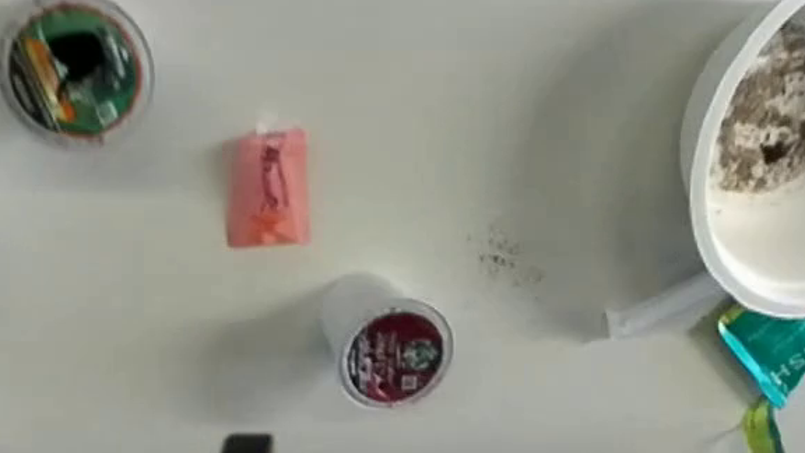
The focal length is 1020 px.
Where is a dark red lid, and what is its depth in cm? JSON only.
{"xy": [401, 354], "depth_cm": 40.7}
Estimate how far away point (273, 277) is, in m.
0.422
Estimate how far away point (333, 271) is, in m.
0.430
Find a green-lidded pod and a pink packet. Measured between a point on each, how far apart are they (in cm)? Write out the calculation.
Green-lidded pod: pixel (74, 67), depth ≈ 32.0 cm
Pink packet: pixel (269, 192), depth ≈ 39.4 cm
Offset across the image ≈ 6.0 cm
Depth offset = 39.4 − 32.0 = 7.4 cm
Total distance = √(offset across the image² + depth offset²) = √(6.0² + 7.4²) = 9.5 cm
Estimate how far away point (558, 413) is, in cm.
50.7
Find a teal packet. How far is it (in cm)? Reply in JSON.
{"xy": [781, 354], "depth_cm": 52.7}
